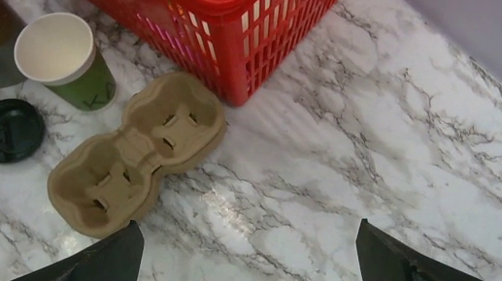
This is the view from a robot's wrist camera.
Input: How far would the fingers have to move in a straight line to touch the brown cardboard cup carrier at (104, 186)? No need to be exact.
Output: approx 365 mm
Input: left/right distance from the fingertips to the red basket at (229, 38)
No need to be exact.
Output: 22 mm left or so.
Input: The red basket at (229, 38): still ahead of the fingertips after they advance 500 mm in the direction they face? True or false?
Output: False.
